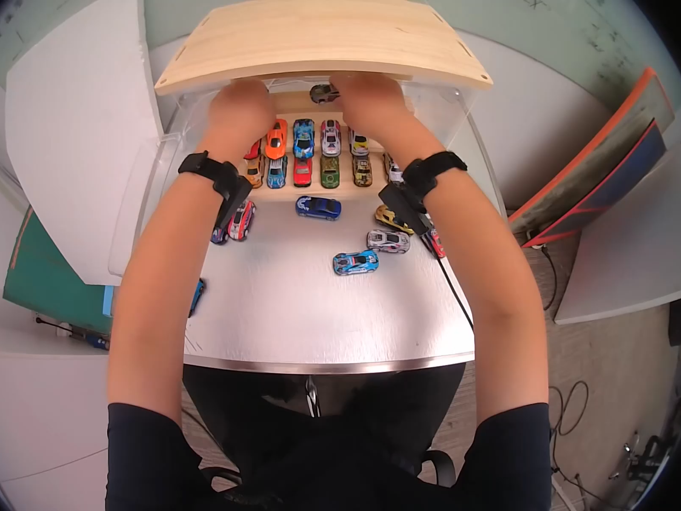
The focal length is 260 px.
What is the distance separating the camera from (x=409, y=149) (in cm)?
24.3

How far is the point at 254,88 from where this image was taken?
27.0 centimetres

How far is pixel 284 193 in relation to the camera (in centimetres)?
39.8

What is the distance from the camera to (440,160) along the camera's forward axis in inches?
9.01

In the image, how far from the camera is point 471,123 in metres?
0.486

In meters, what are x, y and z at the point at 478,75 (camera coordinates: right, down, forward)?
(0.137, -0.173, 0.182)

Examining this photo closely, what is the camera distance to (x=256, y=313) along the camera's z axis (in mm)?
392

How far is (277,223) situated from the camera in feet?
1.293

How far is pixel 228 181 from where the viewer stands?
0.826 feet

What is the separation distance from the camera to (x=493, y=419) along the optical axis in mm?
166
